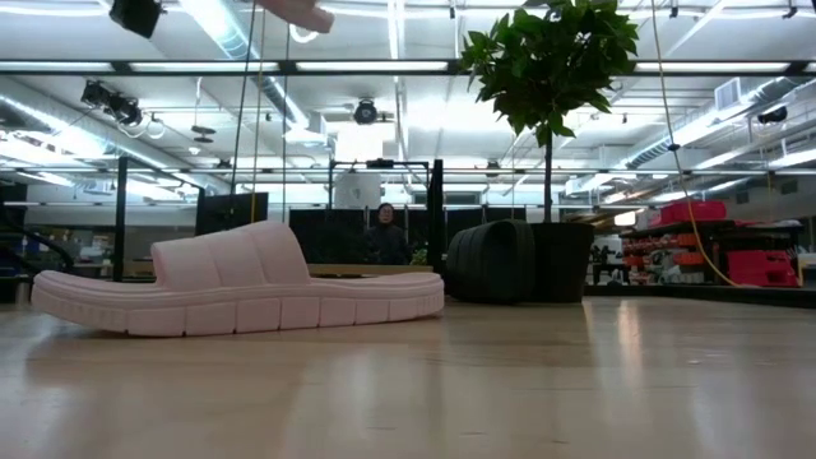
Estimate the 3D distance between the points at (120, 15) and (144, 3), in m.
0.023
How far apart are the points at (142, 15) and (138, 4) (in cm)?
0.9
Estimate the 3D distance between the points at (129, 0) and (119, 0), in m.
0.011
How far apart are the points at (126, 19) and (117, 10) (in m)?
0.010
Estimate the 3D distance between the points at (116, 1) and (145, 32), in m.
0.031
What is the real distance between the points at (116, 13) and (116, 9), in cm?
0.4
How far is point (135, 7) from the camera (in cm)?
36.1
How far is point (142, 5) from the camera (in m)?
0.363
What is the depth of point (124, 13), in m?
0.361
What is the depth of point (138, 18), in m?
0.365
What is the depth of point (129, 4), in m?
0.360
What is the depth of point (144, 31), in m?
0.374
